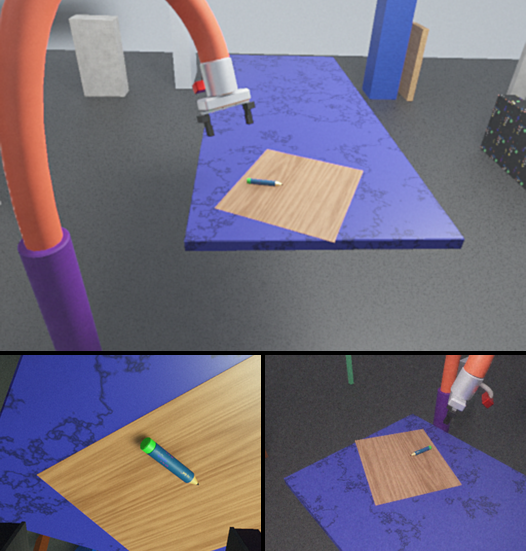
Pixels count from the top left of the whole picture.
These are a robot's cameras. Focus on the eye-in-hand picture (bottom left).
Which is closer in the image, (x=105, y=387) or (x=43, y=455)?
(x=105, y=387)

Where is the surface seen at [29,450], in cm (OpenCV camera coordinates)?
(-10.4, -0.3, 24.4)

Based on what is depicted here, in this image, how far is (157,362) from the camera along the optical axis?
0.20 m

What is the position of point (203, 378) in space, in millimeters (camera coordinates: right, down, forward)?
(63, -64, 205)

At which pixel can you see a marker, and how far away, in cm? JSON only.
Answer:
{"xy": [168, 461], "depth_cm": 24.3}

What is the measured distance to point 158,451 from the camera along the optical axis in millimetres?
235

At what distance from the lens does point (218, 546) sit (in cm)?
37.7

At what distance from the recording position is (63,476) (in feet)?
0.88

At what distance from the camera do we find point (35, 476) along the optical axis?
10.55 inches

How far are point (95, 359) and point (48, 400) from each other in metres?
0.06

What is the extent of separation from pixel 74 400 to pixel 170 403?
86mm

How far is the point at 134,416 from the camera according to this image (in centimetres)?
22.6

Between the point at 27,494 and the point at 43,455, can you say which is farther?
the point at 27,494

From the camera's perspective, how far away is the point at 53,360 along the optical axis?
0.624 ft

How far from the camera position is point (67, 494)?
287 millimetres

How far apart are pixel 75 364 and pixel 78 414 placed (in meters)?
0.05

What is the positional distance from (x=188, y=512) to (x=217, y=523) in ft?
0.17
